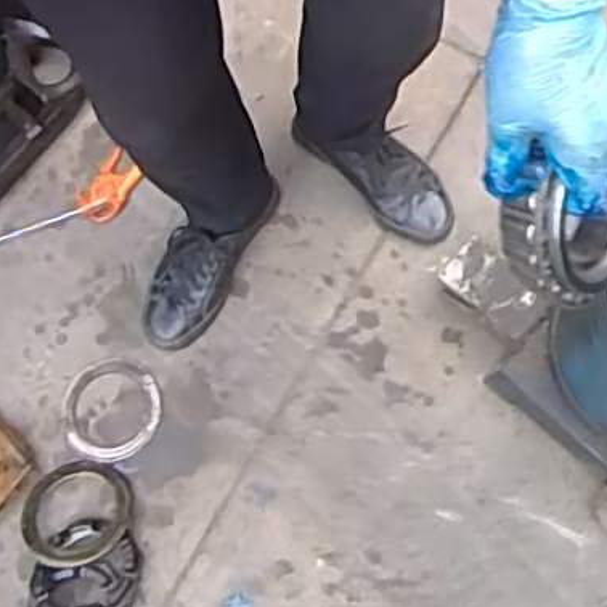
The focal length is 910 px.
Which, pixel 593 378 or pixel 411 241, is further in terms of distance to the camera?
pixel 411 241

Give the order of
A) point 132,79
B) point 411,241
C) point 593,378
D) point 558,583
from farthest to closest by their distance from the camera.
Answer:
point 411,241 > point 558,583 > point 593,378 > point 132,79

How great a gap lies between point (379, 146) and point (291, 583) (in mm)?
530

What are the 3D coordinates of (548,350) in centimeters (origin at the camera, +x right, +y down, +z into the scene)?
(27.8, 5.2, 103.3)

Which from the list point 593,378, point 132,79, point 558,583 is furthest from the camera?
point 558,583

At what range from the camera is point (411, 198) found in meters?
1.143

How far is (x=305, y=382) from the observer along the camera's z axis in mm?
1138

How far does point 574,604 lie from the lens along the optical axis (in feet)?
3.430

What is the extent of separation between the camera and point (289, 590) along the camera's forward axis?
1.084 metres

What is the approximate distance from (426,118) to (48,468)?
0.655 m

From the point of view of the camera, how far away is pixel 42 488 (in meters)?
1.109

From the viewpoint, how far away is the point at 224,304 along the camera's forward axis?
46.03 inches

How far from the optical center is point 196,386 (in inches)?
45.12

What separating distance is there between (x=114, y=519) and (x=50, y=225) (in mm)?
390

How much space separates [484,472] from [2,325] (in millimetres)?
625

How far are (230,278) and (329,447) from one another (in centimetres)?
24.6

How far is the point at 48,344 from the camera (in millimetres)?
1165

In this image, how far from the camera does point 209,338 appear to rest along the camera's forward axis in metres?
1.161

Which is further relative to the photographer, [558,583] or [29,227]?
[29,227]

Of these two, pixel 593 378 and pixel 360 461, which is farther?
pixel 360 461

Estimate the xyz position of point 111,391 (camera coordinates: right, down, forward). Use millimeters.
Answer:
(-236, 104, 1151)

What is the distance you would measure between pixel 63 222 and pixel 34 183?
7.3 cm

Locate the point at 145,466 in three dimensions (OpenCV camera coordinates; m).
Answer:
(-0.188, 0.191, 1.126)
